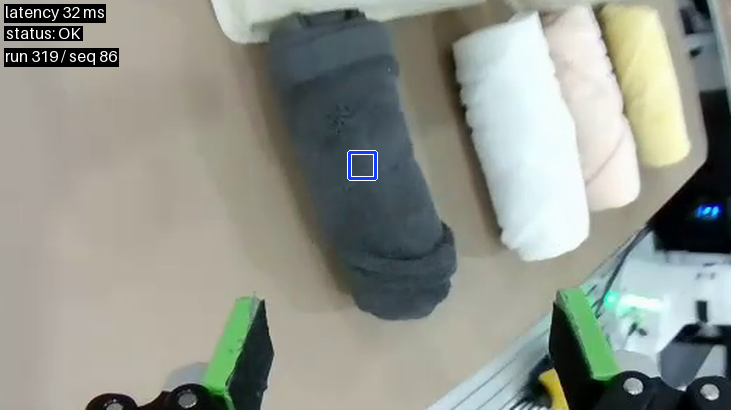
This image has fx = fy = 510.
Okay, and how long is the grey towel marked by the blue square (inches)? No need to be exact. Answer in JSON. {"answer_in": 8}
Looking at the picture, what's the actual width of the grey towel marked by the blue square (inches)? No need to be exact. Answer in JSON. {"answer_in": 3}
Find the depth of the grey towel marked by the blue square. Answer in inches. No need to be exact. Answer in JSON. {"answer_in": 12}
